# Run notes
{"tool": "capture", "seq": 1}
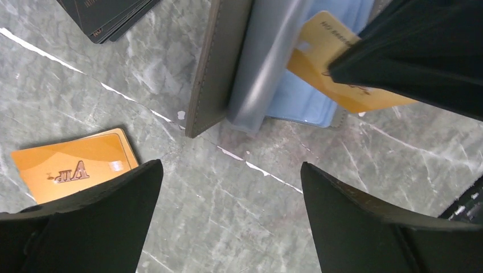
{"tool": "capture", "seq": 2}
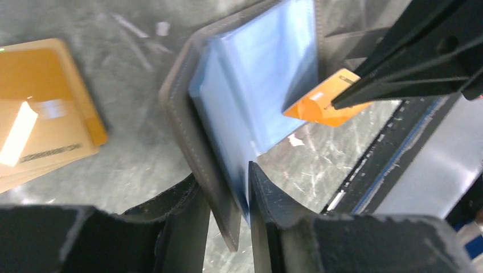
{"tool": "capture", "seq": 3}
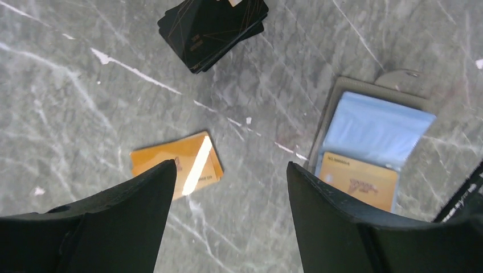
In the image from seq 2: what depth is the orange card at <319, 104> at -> 184 mm
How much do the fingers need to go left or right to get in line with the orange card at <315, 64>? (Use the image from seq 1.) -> right 50 mm
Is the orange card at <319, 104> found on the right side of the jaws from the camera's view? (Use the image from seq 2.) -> yes
